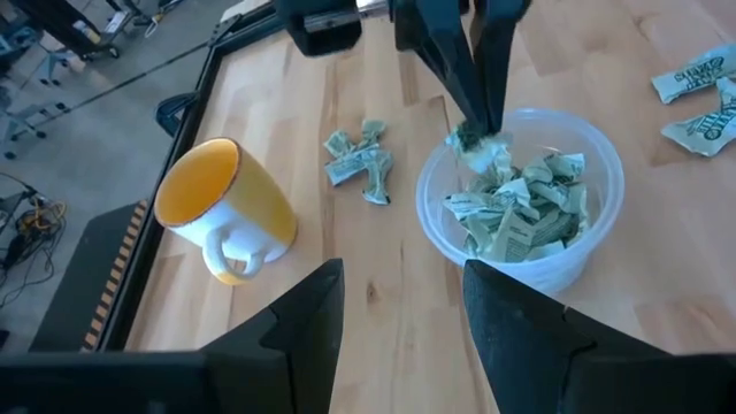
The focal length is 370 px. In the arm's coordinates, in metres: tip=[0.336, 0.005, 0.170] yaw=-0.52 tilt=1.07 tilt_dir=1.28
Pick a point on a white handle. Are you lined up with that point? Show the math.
White handle: pixel (236, 248)
Going straight down, the gripper lands at: (489, 396)
Error right in the image ≈ -0.173 m
Error up in the image ≈ 0.112 m
Image right, in the arm's axes = (cos(yaw), sin(yaw)) = (cos(-0.52), sin(-0.52)) = (0.868, -0.497)
Image up, in the arm's axes = (-sin(yaw), cos(yaw)) = (0.497, 0.868)
Move = error right · image right + error up · image up = -0.173 · (0.868, -0.497) + 0.112 · (0.497, 0.868) = (-0.095, 0.183) m
Goal = tip + move = (0.336, 0.005) + (-0.095, 0.183) = (0.241, 0.188) m
Length of the move = √((-0.095)² + 0.183²) = 0.206 m
Lined up (within 0.02 m)? 0.206 ≥ 0.02, so no
